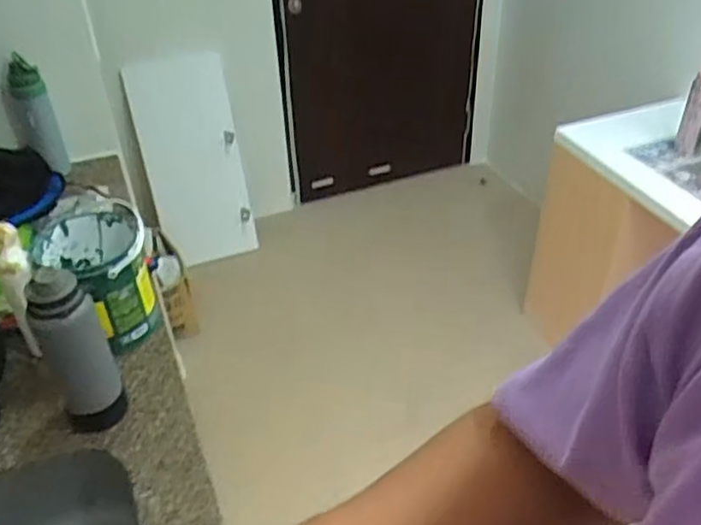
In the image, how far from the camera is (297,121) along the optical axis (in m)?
2.513

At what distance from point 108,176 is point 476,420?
4.567 ft

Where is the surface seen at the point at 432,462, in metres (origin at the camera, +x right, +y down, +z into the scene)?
(0.049, 0.119, 0.400)

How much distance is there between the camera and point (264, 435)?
248.3 cm

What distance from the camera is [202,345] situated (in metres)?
2.333

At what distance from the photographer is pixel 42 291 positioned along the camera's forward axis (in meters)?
0.899

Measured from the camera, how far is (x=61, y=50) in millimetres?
1664

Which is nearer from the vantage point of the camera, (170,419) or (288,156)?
(170,419)

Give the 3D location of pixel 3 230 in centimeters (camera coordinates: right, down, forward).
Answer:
(-51.9, -4.8, 103.3)

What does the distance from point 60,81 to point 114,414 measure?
102.8 centimetres

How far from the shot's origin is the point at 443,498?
0.387 meters

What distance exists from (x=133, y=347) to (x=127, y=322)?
0.056 metres

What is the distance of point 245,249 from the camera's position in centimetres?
265.4

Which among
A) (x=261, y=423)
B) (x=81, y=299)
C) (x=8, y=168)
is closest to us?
(x=81, y=299)

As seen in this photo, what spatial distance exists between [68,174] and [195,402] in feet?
3.315

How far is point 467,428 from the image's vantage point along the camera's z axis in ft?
1.331

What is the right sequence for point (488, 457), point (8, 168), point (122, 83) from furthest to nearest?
point (122, 83) > point (8, 168) > point (488, 457)

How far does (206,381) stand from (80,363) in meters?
1.426

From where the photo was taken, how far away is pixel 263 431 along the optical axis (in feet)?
8.152

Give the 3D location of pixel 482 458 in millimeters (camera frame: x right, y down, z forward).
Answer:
(77, 115, 393)

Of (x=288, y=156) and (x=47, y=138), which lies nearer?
(x=47, y=138)

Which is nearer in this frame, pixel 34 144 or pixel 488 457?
pixel 488 457

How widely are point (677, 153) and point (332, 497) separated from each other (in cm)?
169.5
